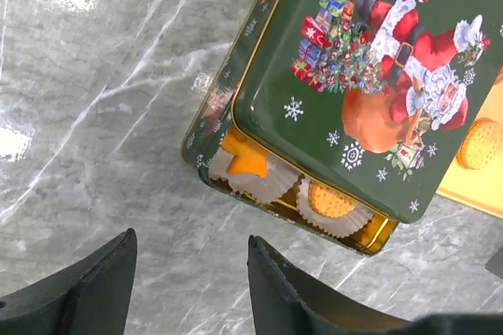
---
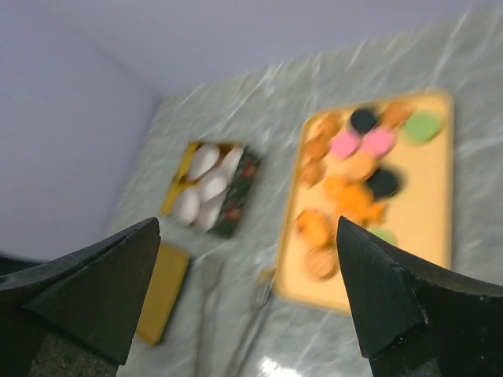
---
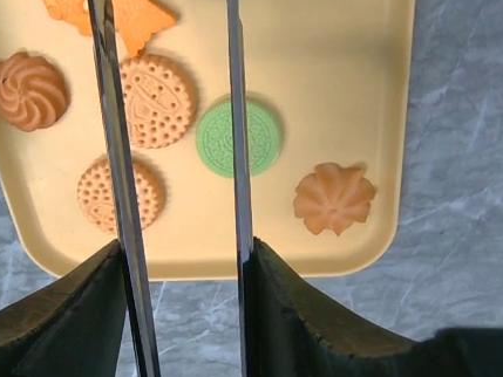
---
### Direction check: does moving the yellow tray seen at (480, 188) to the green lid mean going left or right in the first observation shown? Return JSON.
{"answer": "left"}

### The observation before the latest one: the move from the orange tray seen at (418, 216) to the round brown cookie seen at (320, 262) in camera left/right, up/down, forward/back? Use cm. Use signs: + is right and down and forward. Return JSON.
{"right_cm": -11.1, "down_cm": 6.6, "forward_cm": 4.0}

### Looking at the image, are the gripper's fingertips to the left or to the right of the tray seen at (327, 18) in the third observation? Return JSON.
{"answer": "left"}

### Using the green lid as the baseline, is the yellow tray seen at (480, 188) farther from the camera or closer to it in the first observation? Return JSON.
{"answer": "farther"}

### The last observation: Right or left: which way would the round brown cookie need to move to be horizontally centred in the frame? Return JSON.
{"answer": "right"}

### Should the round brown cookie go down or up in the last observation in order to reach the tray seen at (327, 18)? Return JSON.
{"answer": "up"}

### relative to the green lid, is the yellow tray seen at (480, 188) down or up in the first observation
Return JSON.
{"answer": "down"}

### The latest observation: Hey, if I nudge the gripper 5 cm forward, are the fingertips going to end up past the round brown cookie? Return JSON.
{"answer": false}

